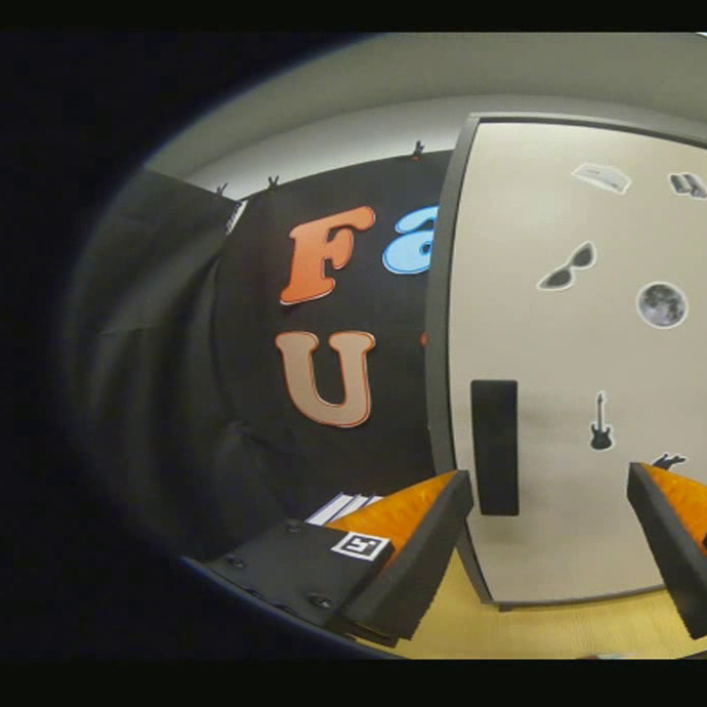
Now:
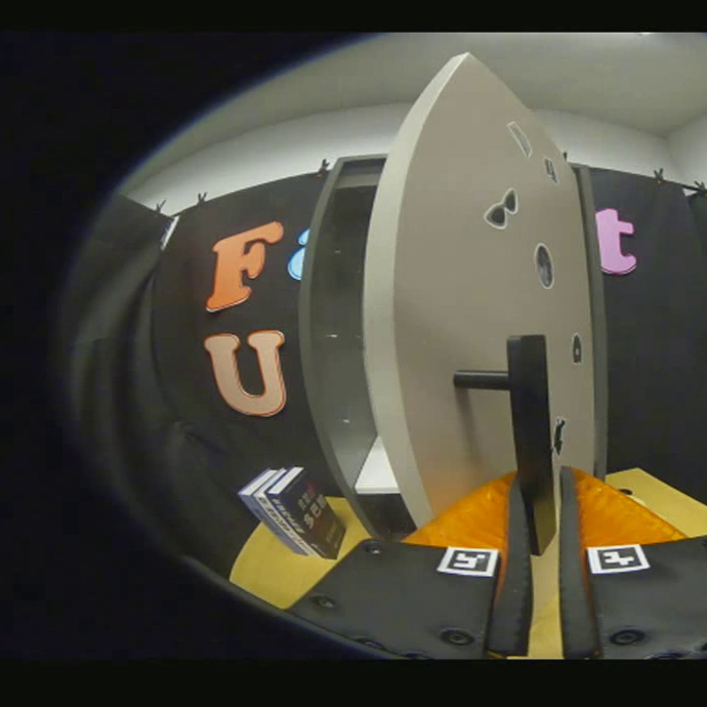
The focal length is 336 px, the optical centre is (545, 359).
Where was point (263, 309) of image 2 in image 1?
[351, 305]
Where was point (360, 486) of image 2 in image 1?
hidden
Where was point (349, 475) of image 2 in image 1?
hidden
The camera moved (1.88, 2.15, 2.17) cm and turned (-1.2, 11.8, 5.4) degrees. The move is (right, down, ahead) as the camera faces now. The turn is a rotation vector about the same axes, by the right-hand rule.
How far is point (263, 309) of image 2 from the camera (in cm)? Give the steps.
Match in image 1: (351, 305)
Lens distortion: too large to triangulate
Depth by eye ≈ 69.9 cm
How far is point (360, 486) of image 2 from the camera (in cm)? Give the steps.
Match in image 1: hidden, so can't triangulate
Depth by eye ≈ 42.5 cm
